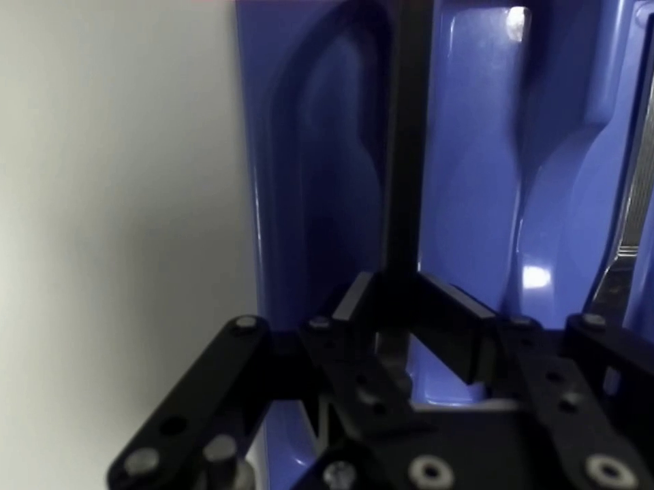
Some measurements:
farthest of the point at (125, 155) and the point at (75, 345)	The point at (75, 345)
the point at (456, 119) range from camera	0.232 m
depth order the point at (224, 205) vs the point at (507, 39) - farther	The point at (224, 205)
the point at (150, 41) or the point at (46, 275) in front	The point at (150, 41)
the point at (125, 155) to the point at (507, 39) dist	0.200 m
